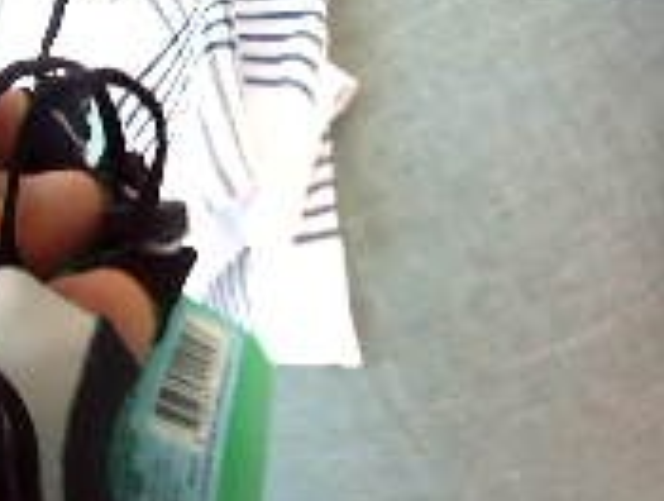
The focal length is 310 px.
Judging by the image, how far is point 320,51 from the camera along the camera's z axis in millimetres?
126

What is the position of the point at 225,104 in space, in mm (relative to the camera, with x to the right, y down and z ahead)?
(-48, -58, 118)

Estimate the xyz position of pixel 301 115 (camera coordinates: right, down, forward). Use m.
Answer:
(-0.015, -0.058, 0.128)

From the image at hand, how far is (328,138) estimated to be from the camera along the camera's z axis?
0.147 meters

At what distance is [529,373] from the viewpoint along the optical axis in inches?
4.29

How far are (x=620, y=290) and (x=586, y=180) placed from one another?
4.9 centimetres

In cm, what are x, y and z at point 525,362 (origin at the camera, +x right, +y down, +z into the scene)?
(7.7, 5.2, 10.9)

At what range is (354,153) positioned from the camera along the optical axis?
0.142 metres

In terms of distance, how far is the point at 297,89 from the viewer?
0.126 meters

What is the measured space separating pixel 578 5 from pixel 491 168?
0.310 ft

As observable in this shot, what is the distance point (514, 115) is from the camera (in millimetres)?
102

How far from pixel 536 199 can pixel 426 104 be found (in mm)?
64

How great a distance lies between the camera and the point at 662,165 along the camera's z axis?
70mm

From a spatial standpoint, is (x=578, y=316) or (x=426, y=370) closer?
(x=578, y=316)

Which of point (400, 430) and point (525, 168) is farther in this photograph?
point (400, 430)

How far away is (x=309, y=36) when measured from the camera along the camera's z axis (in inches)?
4.78

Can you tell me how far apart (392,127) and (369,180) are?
0.027 meters

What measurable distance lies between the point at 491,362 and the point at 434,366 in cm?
2.5

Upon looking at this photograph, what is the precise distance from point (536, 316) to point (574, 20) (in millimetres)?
135

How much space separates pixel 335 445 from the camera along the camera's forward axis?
0.165 metres

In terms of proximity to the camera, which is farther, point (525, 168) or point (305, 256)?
point (305, 256)
